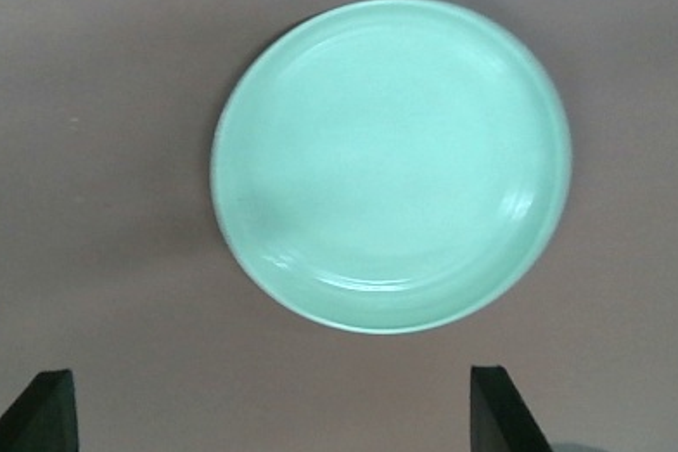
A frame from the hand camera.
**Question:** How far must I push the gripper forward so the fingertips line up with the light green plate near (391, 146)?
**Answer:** About 23.2 centimeters, forward only.

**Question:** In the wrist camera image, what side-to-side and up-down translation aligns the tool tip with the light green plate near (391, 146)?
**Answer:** Shift 5.7 centimeters to the right and 2.7 centimeters up.

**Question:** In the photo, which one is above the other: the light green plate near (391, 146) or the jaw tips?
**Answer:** The light green plate near (391, 146) appears above the jaw tips in the photo.

